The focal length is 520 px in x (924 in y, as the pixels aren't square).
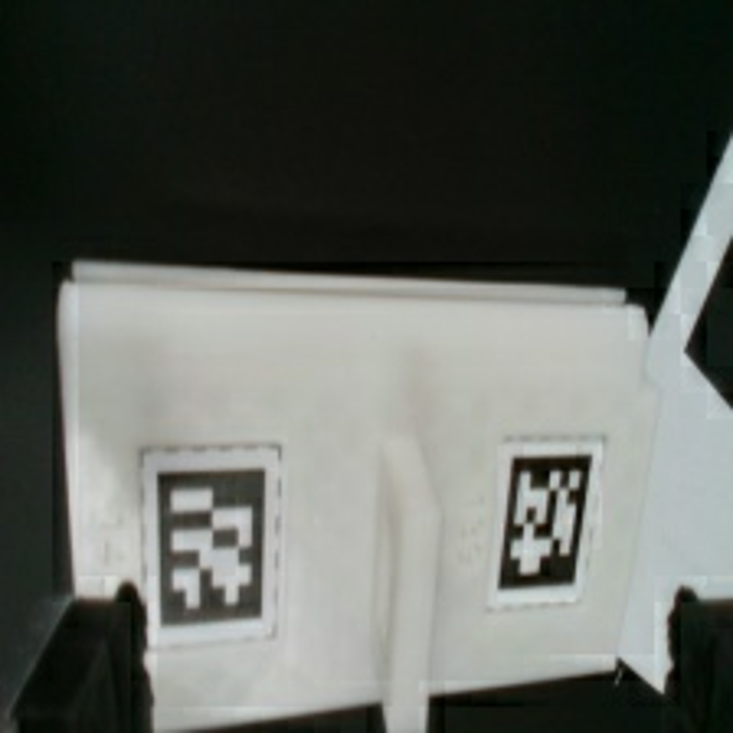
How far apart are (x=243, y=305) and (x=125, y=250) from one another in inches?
0.98

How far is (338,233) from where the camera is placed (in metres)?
0.110

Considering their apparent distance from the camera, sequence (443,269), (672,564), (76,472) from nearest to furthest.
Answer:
(76,472) → (443,269) → (672,564)

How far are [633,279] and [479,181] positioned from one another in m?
0.044

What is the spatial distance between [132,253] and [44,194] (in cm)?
1.6

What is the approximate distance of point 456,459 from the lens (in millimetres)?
113

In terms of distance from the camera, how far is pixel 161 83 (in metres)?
0.097

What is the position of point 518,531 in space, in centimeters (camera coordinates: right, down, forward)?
(3.4, 2.2, 12.1)

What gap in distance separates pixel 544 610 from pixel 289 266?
0.077m

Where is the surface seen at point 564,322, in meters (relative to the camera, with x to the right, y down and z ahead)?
(0.042, -0.005, 0.114)

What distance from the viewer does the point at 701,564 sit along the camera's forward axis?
151 mm

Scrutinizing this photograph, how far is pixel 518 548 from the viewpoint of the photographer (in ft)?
0.399

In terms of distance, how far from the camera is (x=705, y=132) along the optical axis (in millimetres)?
124

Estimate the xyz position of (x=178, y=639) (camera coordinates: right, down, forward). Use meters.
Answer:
(-0.040, 0.032, 0.107)

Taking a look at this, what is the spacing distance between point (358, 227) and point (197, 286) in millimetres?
33

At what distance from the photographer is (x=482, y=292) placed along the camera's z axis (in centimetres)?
11.6

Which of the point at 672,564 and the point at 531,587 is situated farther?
the point at 672,564

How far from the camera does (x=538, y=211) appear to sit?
4.67 inches

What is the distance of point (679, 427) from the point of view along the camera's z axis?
0.139 metres

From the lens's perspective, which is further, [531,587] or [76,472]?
[531,587]

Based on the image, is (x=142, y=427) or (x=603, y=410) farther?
(x=603, y=410)

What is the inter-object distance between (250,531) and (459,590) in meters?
0.049

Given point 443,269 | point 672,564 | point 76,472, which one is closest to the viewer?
point 76,472
